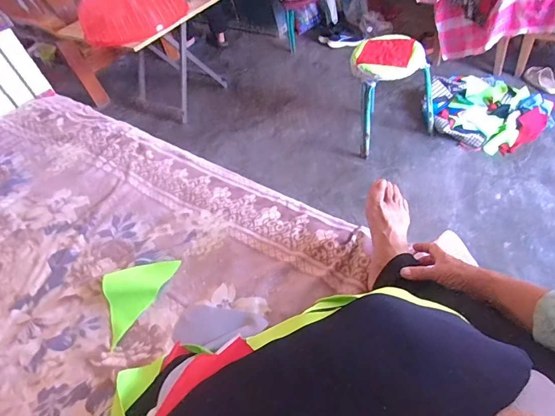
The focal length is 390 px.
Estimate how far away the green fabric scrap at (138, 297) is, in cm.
72.9
